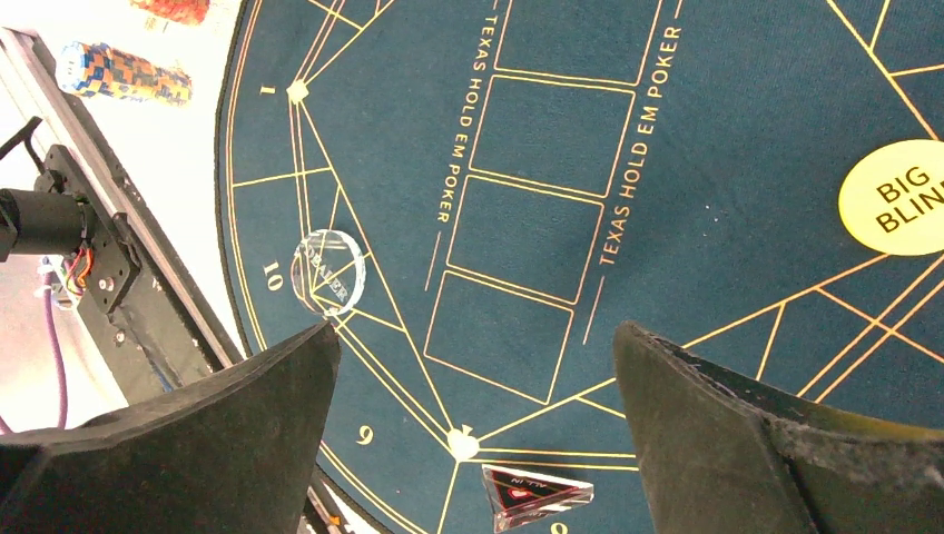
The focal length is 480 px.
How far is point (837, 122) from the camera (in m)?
0.223
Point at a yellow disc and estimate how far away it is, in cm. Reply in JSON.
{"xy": [896, 197], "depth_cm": 21.1}
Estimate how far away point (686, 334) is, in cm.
25.3
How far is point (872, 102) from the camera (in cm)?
21.8
